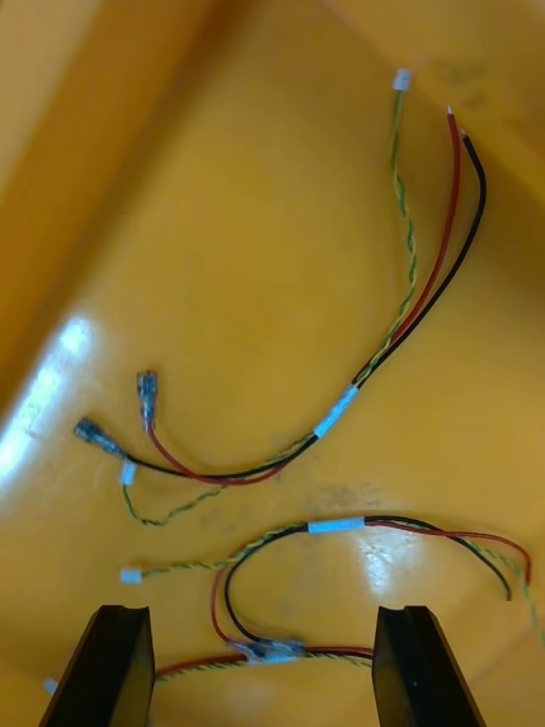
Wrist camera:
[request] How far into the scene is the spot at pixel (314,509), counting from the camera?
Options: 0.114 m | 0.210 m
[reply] 0.210 m
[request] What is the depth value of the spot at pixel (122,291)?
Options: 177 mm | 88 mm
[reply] 177 mm
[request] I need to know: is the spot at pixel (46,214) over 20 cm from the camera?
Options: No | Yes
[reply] No
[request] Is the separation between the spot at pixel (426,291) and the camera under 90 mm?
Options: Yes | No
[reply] No
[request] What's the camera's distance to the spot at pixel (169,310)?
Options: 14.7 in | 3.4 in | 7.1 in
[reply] 7.1 in
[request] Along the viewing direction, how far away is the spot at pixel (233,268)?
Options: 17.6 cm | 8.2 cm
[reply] 17.6 cm
